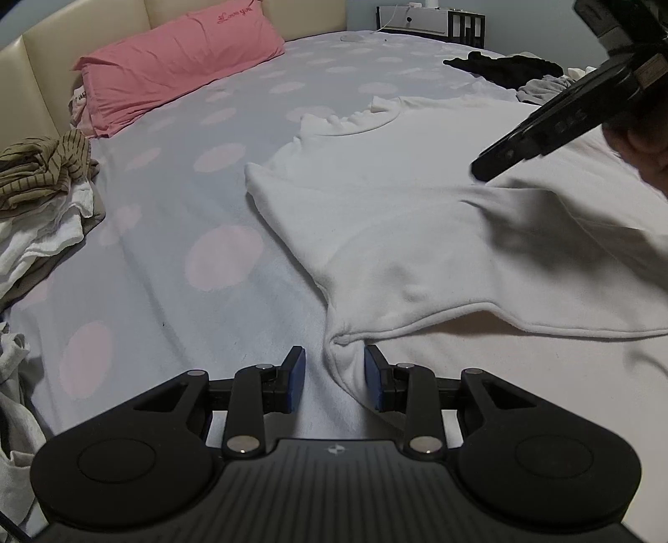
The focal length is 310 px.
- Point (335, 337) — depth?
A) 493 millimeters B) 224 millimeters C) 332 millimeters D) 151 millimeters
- D) 151 millimeters
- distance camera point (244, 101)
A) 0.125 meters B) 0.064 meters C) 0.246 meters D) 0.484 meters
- D) 0.484 meters
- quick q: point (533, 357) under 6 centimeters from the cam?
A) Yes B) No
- B) No
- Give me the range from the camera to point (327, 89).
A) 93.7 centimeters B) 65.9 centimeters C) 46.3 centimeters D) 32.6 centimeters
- C) 46.3 centimeters
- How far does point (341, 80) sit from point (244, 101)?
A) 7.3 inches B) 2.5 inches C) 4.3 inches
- A) 7.3 inches
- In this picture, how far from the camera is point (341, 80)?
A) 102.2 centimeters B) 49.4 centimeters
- B) 49.4 centimeters
